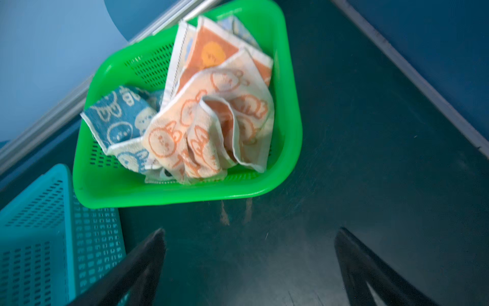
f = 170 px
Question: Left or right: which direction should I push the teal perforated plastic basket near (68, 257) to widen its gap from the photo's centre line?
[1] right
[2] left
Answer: [2] left

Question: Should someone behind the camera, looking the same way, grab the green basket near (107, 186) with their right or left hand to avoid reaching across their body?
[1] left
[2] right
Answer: [1] left

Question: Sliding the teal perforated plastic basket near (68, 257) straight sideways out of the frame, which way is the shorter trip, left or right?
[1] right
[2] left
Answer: [2] left

